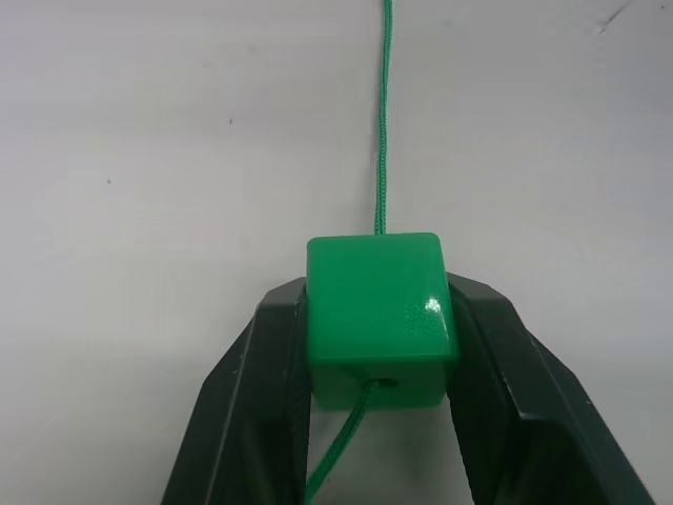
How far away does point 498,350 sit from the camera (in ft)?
0.208

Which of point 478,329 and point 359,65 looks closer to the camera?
point 478,329

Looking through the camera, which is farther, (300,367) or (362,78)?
(362,78)

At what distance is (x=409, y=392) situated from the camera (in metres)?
0.086

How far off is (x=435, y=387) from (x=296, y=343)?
33 mm

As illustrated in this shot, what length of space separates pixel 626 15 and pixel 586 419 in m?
0.172

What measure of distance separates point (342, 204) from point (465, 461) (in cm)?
7.9

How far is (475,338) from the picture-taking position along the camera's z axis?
67mm

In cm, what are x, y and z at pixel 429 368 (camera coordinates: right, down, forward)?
(1.7, 2.1, 7.5)

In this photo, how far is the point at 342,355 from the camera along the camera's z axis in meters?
0.073

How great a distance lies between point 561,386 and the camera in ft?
0.198

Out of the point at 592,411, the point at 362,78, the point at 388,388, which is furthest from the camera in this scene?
the point at 362,78

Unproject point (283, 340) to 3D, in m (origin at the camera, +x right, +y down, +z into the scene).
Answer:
(-0.008, 0.014, 0.066)

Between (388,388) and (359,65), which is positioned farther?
(359,65)

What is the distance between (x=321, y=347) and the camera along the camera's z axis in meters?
0.075

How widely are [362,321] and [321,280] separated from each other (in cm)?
1.2

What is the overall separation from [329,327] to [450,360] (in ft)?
0.073

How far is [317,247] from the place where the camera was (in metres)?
0.086

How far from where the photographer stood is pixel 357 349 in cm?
7.3

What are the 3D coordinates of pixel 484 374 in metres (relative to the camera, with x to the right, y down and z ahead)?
(0.023, 0.019, 0.064)

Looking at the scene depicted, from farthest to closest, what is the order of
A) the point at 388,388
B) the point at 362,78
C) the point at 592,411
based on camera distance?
the point at 362,78 > the point at 388,388 > the point at 592,411

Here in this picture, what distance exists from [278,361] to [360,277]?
25 mm

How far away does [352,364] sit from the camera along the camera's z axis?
0.240ft
